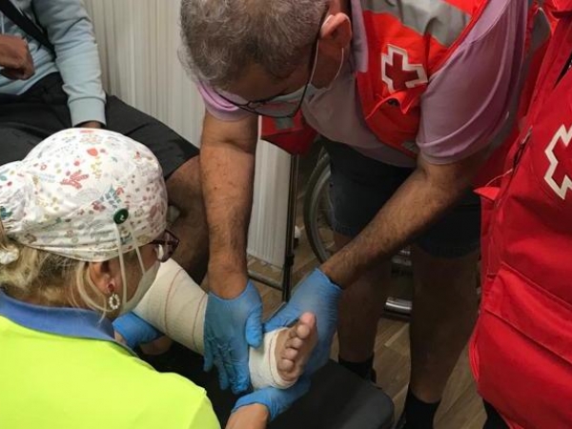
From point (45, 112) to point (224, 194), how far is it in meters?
0.68

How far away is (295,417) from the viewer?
116 centimetres

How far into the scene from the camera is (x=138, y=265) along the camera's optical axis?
0.94 m

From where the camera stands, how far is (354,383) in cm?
121

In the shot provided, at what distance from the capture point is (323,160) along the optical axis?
6.51ft

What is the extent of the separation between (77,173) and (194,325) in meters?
0.50

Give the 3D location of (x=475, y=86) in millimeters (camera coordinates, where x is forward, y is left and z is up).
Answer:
(1025, -275, 187)

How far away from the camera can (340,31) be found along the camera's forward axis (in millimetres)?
979

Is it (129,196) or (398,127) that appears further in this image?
(398,127)

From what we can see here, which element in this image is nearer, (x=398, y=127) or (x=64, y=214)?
(x=64, y=214)

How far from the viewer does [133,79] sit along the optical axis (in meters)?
2.05

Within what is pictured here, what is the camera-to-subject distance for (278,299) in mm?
2139

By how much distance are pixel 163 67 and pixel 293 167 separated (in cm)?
48

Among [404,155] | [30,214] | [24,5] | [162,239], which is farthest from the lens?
[24,5]

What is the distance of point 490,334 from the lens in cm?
93

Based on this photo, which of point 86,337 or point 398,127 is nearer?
point 86,337

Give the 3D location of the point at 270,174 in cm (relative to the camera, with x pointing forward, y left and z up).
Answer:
(196, 4, 11)

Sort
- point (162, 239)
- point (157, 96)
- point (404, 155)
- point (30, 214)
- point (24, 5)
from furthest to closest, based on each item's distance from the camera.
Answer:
1. point (157, 96)
2. point (24, 5)
3. point (404, 155)
4. point (162, 239)
5. point (30, 214)

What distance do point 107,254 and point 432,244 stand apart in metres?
0.70

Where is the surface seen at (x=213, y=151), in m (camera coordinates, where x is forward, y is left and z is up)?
(1.31, 0.14, 0.12)

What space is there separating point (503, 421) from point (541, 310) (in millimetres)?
257

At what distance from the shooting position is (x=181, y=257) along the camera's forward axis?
1626 mm

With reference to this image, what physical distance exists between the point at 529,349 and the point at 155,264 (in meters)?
0.51
